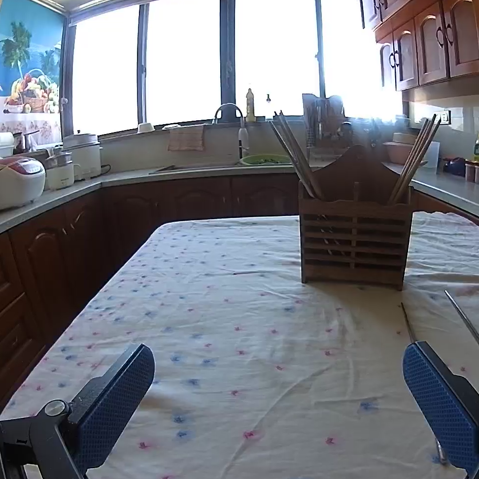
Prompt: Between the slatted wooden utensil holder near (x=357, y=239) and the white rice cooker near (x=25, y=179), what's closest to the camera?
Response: The slatted wooden utensil holder.

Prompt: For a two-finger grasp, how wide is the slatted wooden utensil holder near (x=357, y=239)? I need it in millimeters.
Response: ~143 mm.

